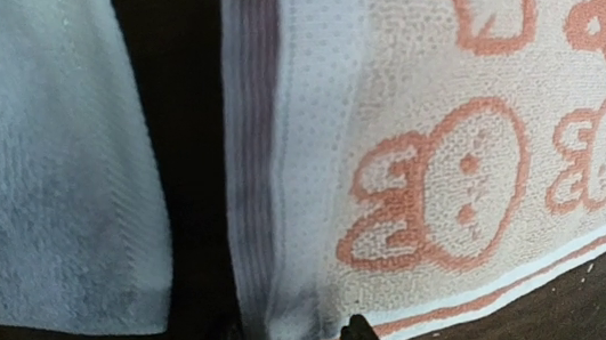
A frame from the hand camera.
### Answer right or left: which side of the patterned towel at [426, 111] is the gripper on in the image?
Left.

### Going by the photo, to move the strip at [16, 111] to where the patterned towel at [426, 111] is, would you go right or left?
Right.

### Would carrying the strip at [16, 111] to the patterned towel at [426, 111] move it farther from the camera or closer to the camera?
Farther.

